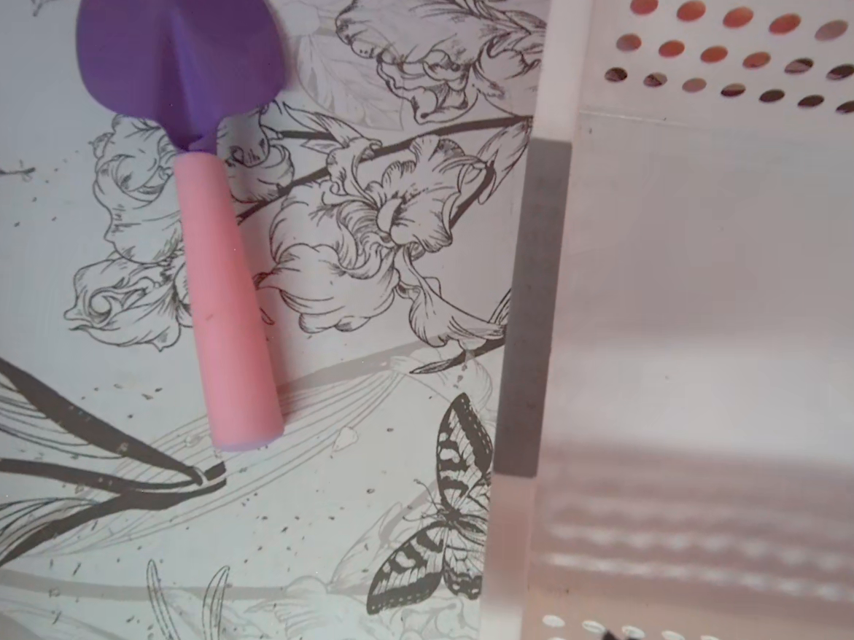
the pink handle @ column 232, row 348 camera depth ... 18.0cm
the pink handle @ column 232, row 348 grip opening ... 2.2cm
